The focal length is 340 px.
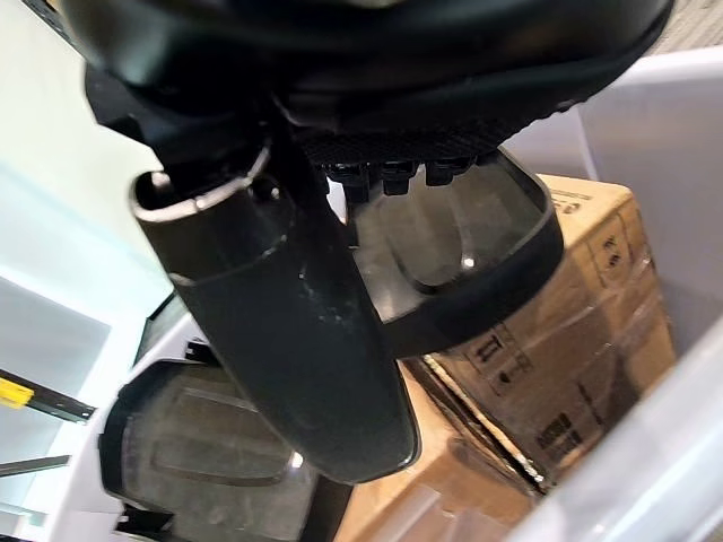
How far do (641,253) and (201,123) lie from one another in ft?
0.832

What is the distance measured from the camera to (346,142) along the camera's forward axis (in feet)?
0.208

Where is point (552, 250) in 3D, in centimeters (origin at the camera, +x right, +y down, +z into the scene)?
(9.2, -1.5, 16.4)

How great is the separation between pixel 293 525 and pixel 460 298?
0.563 feet

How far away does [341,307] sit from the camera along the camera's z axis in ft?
0.196

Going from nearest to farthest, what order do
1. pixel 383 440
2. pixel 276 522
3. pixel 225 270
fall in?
pixel 225 270 < pixel 383 440 < pixel 276 522

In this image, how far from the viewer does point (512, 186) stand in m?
0.202

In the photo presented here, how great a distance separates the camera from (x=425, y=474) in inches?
7.90

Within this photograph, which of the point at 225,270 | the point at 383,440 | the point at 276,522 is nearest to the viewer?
the point at 225,270

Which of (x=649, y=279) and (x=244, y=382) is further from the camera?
(x=649, y=279)

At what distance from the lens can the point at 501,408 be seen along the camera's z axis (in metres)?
0.212

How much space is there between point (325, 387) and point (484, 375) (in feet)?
0.530

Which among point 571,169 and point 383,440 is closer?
point 383,440

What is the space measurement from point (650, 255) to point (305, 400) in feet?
0.810

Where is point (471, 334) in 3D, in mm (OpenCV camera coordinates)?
(55, 26, 171)

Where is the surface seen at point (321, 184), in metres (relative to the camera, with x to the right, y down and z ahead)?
(-0.007, -0.018, 0.064)

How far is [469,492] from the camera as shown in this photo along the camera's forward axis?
20.8 cm

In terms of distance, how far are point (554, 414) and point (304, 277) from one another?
23.7 cm

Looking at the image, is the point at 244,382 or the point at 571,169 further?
the point at 571,169

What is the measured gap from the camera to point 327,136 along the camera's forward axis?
0.061 m

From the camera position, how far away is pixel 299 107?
53 mm

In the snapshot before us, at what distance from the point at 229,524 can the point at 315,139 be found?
263 millimetres

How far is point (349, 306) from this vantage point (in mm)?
61
